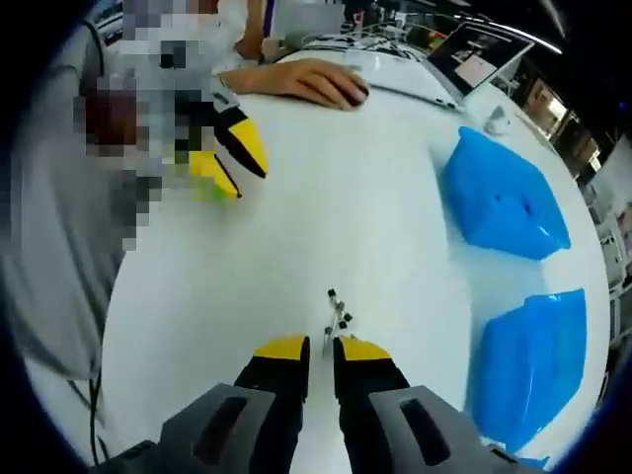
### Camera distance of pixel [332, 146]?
20.2 centimeters

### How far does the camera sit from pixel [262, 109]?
24.0 centimeters

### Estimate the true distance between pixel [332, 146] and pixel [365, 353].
19.0 centimeters

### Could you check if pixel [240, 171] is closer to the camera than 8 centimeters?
no

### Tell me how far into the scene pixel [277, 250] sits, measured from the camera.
14.8 centimeters

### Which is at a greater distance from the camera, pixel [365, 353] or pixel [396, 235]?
pixel [396, 235]

